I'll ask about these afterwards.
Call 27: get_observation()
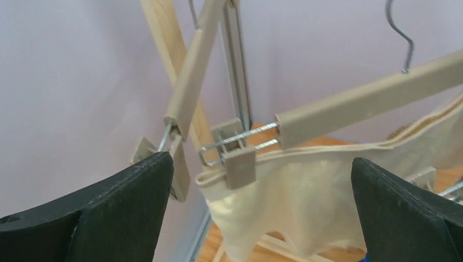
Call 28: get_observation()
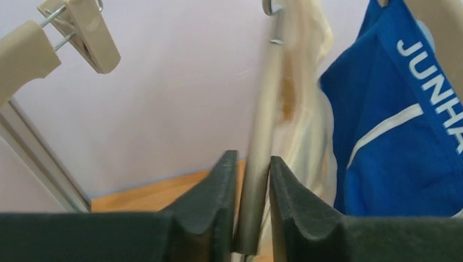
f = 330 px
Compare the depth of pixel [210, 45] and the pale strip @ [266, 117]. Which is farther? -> pixel [210, 45]
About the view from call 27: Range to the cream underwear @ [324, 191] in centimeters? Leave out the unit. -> 29.9
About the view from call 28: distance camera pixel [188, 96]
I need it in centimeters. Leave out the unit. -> 53.5
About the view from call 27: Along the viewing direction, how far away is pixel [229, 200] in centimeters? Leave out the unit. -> 27.9
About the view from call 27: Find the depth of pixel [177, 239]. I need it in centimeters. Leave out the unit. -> 60.7
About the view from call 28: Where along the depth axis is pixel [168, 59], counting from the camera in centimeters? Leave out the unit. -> 47.4
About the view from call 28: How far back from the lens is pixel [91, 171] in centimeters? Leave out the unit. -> 60.9
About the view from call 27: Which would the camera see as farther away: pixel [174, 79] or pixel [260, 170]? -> pixel [174, 79]
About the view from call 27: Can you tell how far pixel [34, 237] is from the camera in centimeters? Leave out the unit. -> 6.6
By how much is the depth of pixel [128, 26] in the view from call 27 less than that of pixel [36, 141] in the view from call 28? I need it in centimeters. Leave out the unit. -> 14.3
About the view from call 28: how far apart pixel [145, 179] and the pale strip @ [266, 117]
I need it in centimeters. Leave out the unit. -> 56.4
